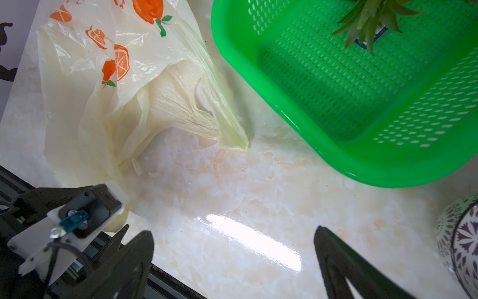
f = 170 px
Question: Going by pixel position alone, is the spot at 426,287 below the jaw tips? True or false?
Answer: true

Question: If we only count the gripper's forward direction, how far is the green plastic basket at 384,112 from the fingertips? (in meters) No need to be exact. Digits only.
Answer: 0.15

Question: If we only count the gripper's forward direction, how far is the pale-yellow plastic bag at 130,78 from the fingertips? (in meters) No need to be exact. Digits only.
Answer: 0.21

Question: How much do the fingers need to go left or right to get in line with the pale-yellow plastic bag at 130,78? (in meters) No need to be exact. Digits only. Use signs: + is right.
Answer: -0.16

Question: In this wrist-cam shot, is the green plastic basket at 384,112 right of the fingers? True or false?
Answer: true

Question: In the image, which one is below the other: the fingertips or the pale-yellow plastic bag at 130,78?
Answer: the fingertips

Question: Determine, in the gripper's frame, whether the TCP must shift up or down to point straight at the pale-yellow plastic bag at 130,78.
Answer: up

